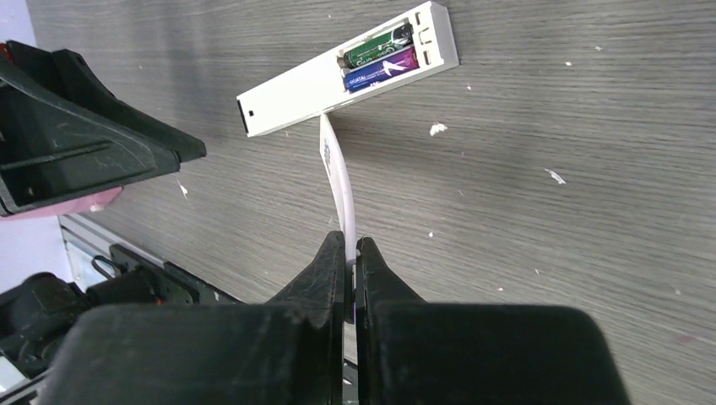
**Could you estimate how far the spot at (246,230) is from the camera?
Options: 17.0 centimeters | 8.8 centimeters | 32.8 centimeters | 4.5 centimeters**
32.8 centimeters

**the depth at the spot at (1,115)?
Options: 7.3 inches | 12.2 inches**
7.3 inches

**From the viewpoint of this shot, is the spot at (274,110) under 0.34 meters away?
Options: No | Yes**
Yes

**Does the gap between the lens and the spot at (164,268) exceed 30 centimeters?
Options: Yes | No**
Yes

